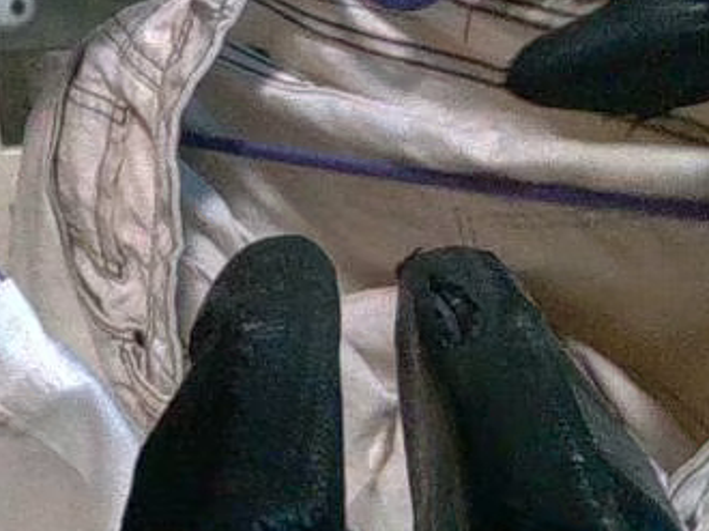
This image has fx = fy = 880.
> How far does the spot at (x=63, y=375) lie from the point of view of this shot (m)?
About 0.205m from the camera.
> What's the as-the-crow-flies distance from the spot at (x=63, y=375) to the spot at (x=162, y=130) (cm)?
Around 8.5cm, point to point.
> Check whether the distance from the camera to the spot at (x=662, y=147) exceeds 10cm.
yes
